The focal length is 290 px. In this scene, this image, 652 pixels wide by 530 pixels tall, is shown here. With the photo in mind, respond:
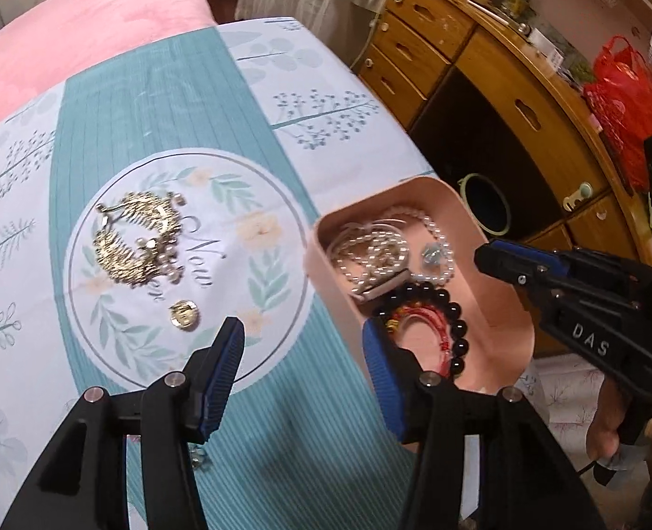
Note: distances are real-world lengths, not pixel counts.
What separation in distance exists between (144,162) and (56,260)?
0.119 meters

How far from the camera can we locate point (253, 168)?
0.760 ft

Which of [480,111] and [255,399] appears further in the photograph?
[480,111]

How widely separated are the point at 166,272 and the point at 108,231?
6.8 centimetres

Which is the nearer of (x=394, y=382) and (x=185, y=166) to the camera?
(x=394, y=382)

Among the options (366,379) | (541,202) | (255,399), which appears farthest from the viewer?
(541,202)

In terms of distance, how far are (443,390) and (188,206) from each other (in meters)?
0.212

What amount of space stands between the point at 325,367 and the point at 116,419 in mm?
152

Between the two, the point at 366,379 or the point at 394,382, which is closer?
the point at 394,382

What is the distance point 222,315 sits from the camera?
7.49 inches

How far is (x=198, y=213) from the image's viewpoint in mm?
208

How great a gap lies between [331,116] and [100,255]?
256 millimetres

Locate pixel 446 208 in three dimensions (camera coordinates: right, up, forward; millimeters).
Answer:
(104, 47, 230)

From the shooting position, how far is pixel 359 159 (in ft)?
0.860

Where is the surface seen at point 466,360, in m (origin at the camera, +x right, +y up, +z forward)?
(0.124, -0.084, 0.223)

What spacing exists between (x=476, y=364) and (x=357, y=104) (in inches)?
11.56

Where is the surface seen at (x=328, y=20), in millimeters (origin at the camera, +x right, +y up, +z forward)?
(28, 887, 780)

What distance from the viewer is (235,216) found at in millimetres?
215

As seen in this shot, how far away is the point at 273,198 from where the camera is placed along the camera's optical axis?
227 millimetres

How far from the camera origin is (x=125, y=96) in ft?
0.738

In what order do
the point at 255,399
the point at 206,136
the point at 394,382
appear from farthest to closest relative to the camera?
the point at 206,136 → the point at 255,399 → the point at 394,382

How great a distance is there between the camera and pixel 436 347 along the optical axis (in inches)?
8.61

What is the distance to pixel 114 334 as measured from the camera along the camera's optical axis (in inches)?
6.46
